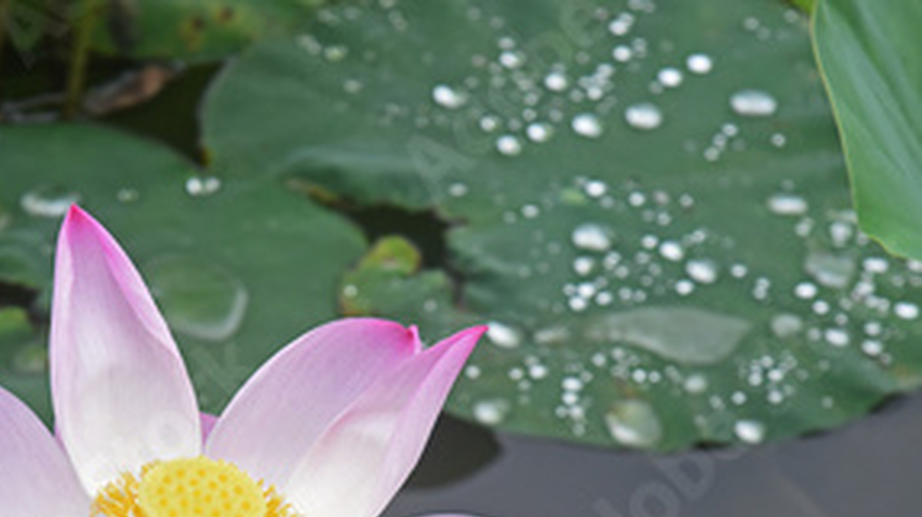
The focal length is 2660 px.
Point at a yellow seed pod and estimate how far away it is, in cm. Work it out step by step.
Position in the image: (200, 502)
Edge pixels: (142, 489), (265, 515)
Apparent span = √((265 − 142)² + (515 − 489)²) = 126 px
Physical span ≈ 2.9 cm
Distance from the camera = focal length × physical span ÷ apparent span = 2660 × 2.9 ÷ 126 = 61.2 cm
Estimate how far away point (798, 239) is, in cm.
91.6
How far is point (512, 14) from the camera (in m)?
0.99
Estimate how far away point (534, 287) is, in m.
0.90
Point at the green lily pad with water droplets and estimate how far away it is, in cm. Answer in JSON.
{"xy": [152, 210], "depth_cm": 94.1}
